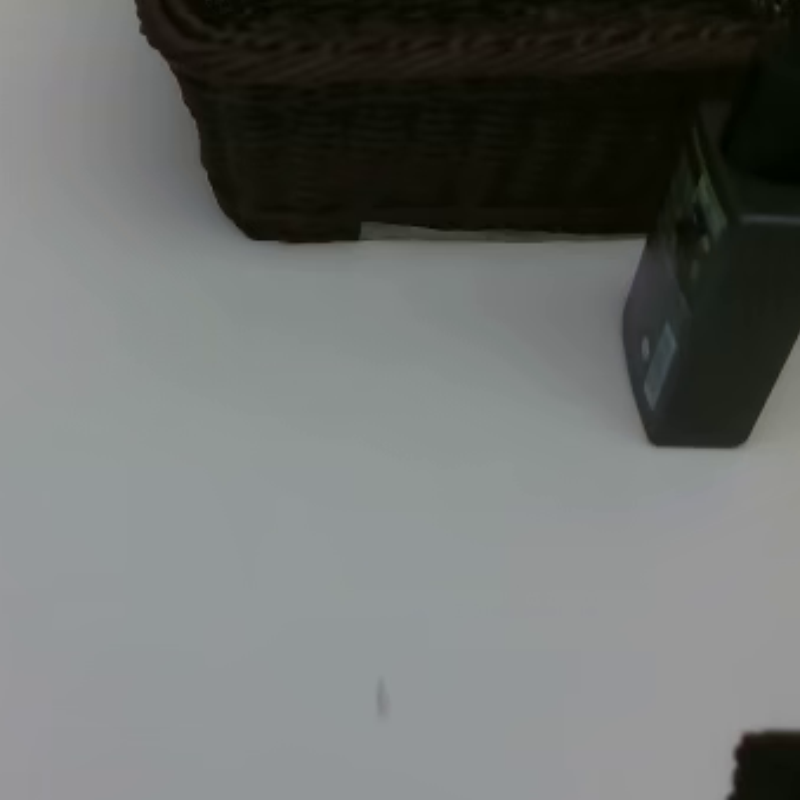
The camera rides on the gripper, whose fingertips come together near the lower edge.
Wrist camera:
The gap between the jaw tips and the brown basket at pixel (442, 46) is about 374 millimetres.
